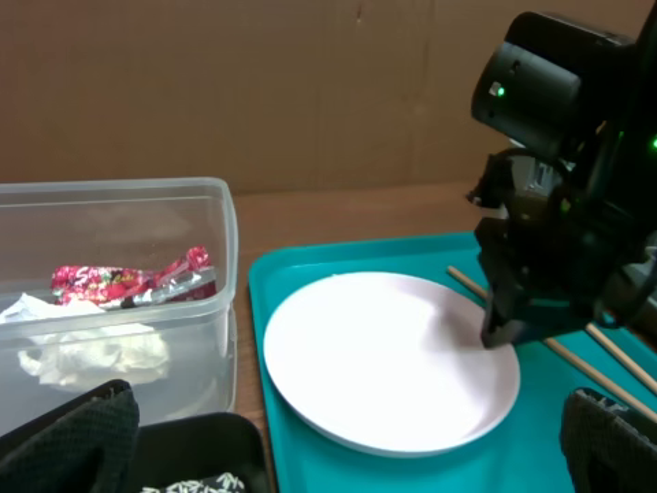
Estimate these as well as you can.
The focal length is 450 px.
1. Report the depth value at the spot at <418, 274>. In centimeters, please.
Approx. 44.9 cm
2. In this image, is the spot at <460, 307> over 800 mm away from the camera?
No
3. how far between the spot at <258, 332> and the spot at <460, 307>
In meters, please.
Approx. 0.173 m
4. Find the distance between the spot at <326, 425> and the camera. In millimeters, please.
Approx. 279 mm
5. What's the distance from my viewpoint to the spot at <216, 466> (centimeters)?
Approx. 25.5 cm
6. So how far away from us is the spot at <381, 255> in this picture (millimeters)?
Approx. 474 mm
